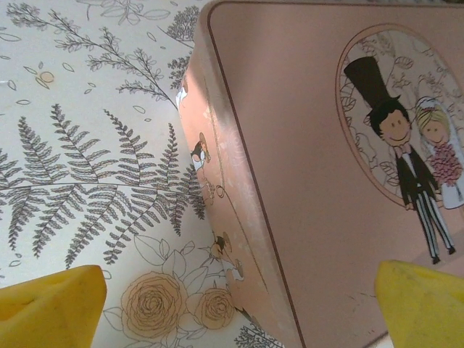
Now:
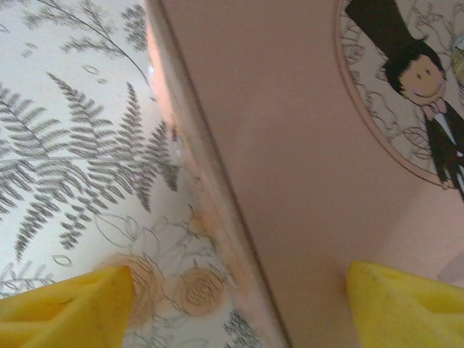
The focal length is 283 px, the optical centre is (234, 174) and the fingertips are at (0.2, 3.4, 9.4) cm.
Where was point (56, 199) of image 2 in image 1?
[102, 219]
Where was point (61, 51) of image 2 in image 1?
[116, 91]
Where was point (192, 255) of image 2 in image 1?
[212, 275]
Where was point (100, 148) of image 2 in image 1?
[142, 178]
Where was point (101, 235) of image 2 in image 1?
[138, 253]
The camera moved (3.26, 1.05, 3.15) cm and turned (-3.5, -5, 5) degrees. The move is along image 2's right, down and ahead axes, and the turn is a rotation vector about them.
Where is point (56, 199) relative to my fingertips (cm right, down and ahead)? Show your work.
In image 1: (102, 219)
Lens distortion: small
Corrected for the turn = (102, 219) rotated by (3.5, 5, -5) degrees = (135, 210)
Shift in x = 135 - 56 = 79 px
Pixels from centre = 135 - 234 = -99 px
Depth = (focal length * move right - pixels from centre * move ahead) / shift = (283 * 3.26 - (-99) * 3.15) / 79 = (922.58 - (-311.85)) / 79 = 1234.43 / 79 = 15.6 cm
Right of the camera = (x - centre x) * depth / focal length = (56 - 234) * 15.6 / 283 = -9.8 cm
Down from the camera = (y - centre y) * depth / focal length = (199 - 174) * 15.6 / 283 = 1.4 cm
From the fingertips = (right, down, depth) - fingertips = (-9.8, 1.4, 15.6) - (0.2, 3.4, 9.4) = (-10.0, -2.0, 6.2) cm
Would the fingertips close on that exact spot? no
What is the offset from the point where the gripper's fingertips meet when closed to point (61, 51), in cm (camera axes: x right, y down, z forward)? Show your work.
In image 1: (116, 91)
Lens distortion: small
Corrected for the turn = (116, 91) rotated by (3.5, 5, -5) degrees = (135, 84)
Shift in x = 135 - 61 = 74 px
Pixels from centre = 135 - 234 = -99 px
Depth = (focal length * move right - pixels from centre * move ahead) / shift = (283 * 3.26 - (-99) * 3.15) / 74 = (922.58 - (-311.85)) / 74 = 1234.43 / 74 = 16.7 cm
Right of the camera: about -10.3 cm
Down from the camera: about -7.4 cm
From the fingertips = (right, down, depth) - fingertips = (-10.3, -7.4, 16.7) - (0.2, 3.4, 9.4) = (-10.5, -10.8, 7.3) cm
Would the fingertips close on that exact spot? no
